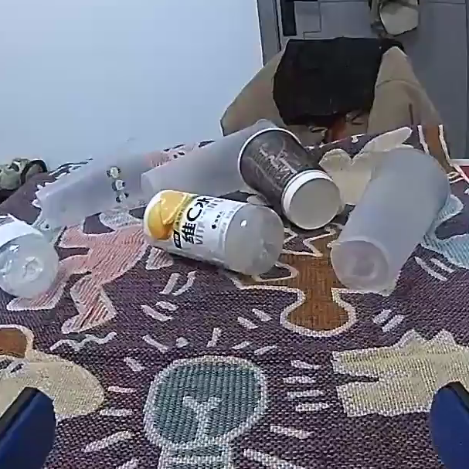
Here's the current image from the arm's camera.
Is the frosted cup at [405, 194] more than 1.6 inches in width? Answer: yes
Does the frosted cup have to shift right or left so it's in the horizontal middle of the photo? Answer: left
